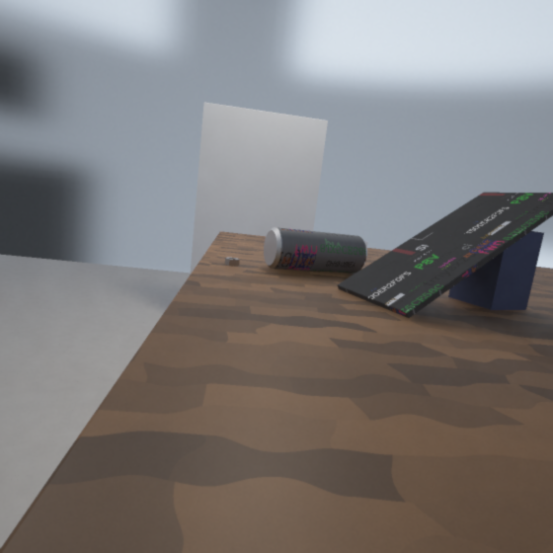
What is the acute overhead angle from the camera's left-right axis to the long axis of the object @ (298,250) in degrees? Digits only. 22
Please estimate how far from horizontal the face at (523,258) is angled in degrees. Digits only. 90
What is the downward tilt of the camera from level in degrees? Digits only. 10
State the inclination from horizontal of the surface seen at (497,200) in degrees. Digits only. 32
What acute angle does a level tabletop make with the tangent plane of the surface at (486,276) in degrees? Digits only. 90
